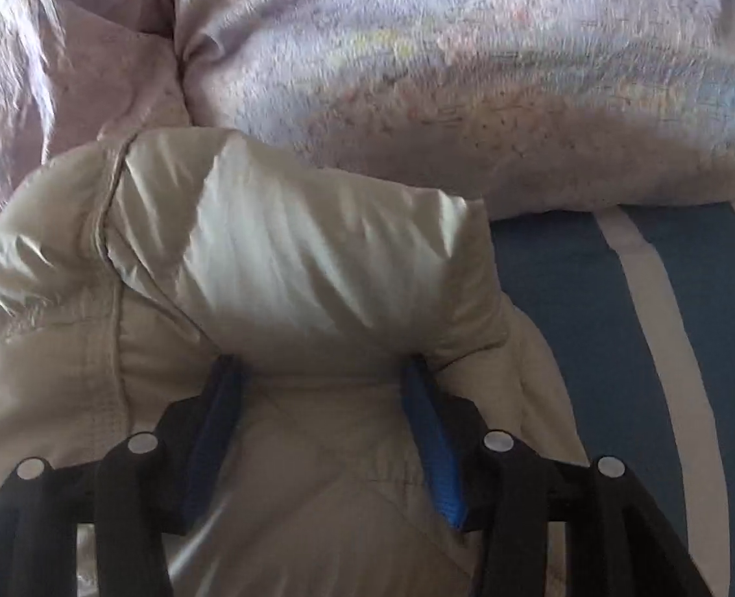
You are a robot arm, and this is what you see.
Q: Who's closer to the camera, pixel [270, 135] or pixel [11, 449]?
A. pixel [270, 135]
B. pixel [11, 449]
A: B. pixel [11, 449]
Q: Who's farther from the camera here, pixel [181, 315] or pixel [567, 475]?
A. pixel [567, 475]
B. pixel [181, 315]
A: B. pixel [181, 315]
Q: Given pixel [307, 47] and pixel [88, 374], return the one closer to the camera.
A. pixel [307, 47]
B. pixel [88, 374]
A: B. pixel [88, 374]
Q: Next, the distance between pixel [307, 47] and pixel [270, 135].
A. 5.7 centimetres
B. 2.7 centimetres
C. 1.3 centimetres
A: A. 5.7 centimetres
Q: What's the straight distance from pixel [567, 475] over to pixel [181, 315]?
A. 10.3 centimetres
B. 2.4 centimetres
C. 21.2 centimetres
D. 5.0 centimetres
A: A. 10.3 centimetres
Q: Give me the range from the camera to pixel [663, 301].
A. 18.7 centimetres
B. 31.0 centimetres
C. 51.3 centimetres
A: A. 18.7 centimetres
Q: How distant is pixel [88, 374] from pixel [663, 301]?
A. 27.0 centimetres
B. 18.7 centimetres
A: A. 27.0 centimetres
